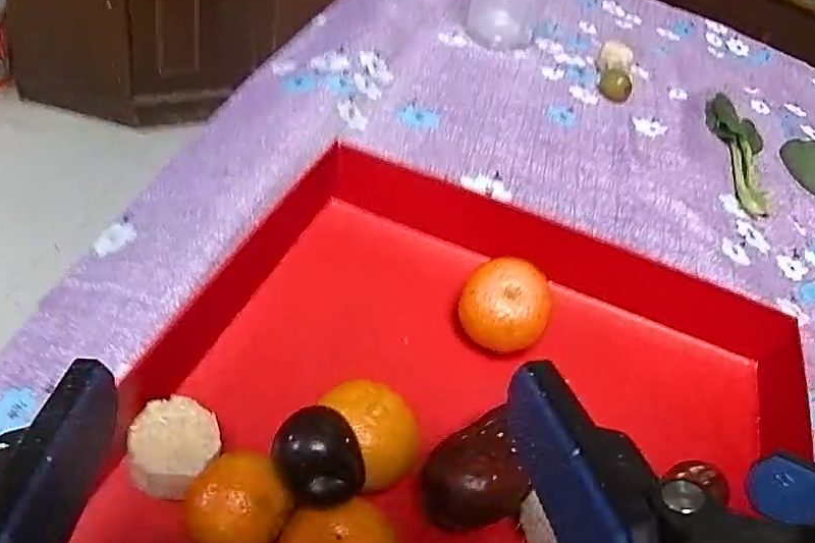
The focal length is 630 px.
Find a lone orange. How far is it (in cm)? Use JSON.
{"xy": [505, 304], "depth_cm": 22.4}
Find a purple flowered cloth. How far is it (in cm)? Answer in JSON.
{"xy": [537, 134], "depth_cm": 37.3}
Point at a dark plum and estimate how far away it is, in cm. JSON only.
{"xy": [319, 456], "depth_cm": 15.1}
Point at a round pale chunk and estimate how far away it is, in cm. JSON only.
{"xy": [174, 446], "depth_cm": 17.4}
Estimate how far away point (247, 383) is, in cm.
21.7
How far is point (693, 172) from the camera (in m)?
0.359
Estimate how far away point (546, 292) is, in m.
0.229
